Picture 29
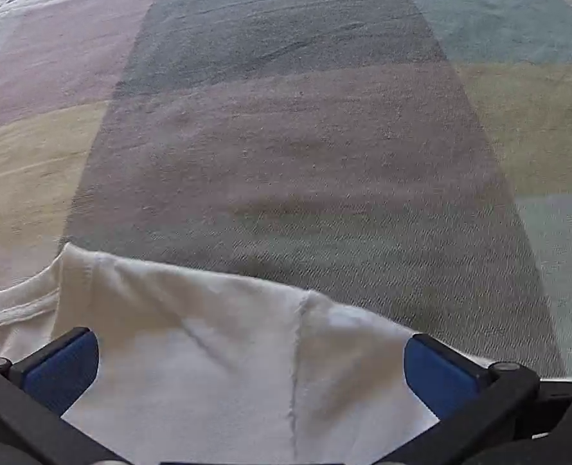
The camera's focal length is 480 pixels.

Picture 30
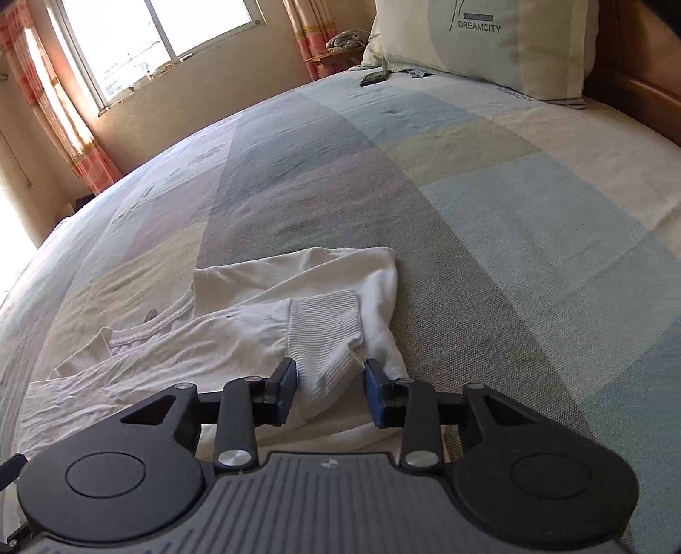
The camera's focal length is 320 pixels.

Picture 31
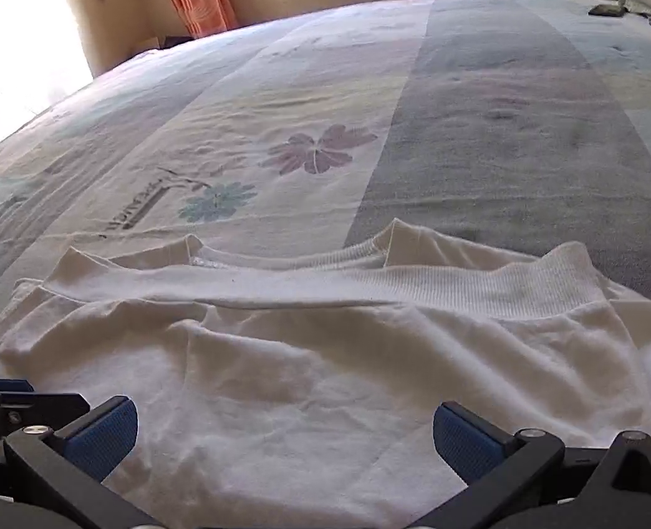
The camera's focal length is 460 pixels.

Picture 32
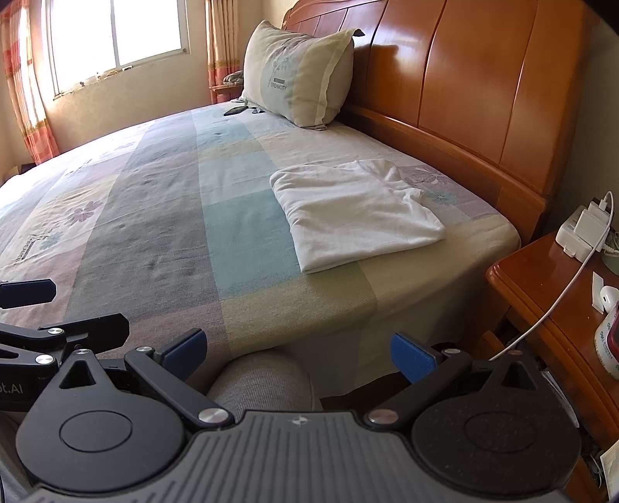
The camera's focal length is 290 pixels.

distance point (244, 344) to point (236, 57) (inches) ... 103.0
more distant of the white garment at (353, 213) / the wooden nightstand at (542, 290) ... white garment
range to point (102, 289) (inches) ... 13.5
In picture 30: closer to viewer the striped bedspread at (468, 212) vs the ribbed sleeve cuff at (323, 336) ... ribbed sleeve cuff
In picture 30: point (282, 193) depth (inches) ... 14.3
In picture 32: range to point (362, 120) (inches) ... 31.7
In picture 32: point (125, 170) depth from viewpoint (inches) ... 27.4
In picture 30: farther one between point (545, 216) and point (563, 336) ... point (545, 216)
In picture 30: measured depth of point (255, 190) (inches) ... 15.7
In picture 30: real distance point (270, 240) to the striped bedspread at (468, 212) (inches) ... 7.3
